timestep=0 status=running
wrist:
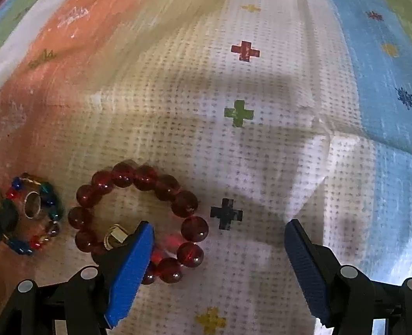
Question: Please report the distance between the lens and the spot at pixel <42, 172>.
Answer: 13.8 cm

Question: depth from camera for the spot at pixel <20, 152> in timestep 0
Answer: 14.5 cm

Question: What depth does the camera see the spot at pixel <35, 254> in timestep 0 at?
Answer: 11.9 cm

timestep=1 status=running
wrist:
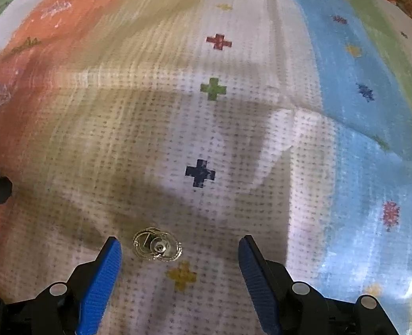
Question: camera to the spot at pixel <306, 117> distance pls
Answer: 15.0 cm

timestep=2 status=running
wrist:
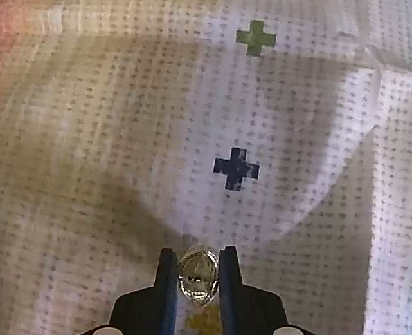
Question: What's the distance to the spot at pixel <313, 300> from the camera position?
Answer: 12.8 cm

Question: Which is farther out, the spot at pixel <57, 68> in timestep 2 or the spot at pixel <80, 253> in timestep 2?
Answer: The spot at pixel <57, 68> in timestep 2

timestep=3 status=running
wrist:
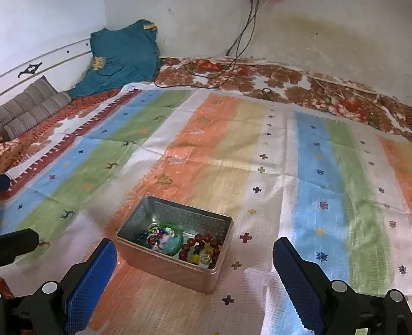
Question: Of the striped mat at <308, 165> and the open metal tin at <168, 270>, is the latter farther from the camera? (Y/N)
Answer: N

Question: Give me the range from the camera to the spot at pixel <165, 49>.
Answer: 114.5 cm

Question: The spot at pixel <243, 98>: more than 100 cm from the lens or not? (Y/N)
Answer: N

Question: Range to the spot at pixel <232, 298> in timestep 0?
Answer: 10.5 cm

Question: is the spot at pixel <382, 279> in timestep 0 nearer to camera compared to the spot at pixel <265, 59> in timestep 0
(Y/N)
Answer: Y

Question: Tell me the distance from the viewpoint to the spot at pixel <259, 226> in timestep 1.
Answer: 12.7 cm

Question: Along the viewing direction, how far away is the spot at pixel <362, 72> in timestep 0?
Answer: 14.8 cm

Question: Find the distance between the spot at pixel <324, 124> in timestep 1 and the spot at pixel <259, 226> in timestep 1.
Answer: 8.3 cm

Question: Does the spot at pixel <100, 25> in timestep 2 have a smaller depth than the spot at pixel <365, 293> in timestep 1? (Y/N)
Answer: N

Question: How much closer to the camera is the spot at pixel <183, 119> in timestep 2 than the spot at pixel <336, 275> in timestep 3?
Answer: 12.9 cm

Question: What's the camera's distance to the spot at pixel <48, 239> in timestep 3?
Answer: 31.2 cm

